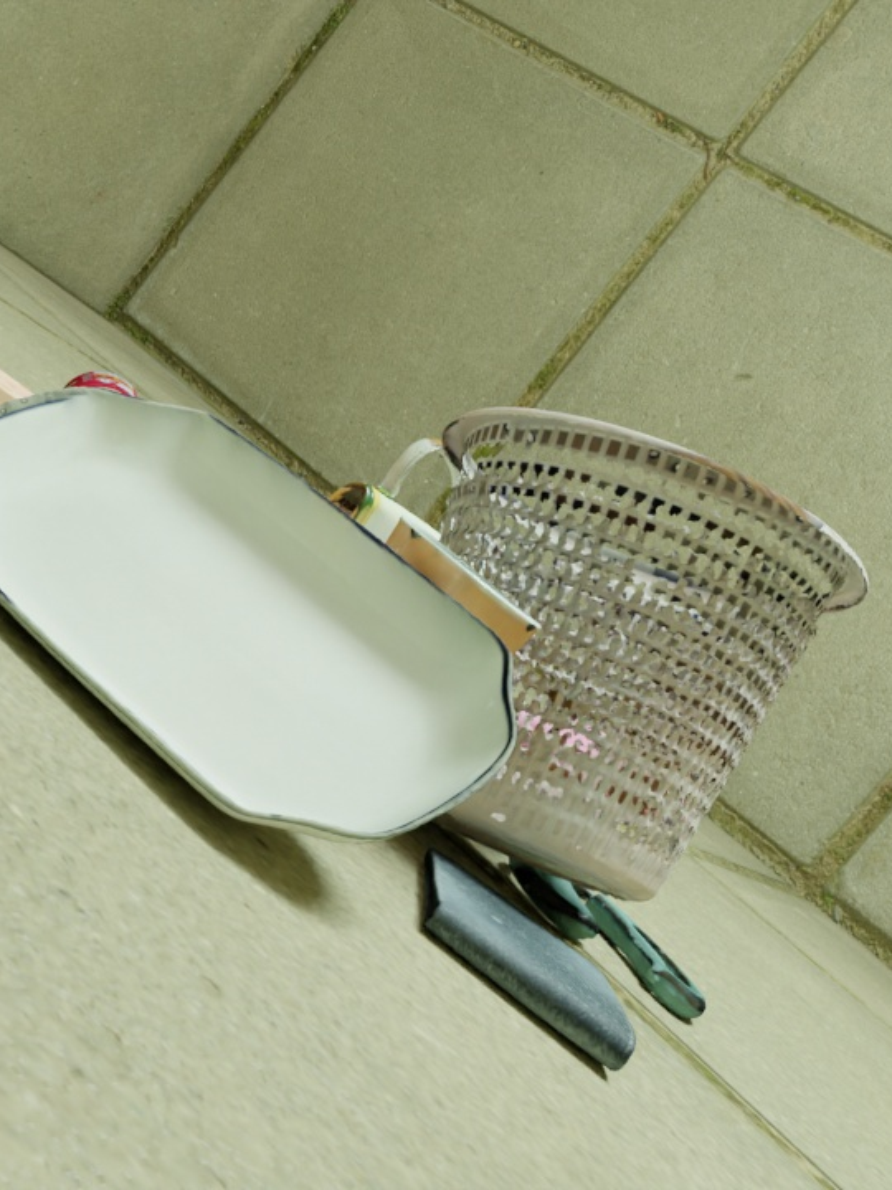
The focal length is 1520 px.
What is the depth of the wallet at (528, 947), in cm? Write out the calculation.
Edge pixels: (425, 882), (635, 1045)
True span ≈ 11.4 cm
Span in pixels = √((635 - 425)² + (1045 - 882)²) = 266 px
Distance = focal length × true span / span in pixels = 1520 × 11.4 / 266 = 65.1 cm
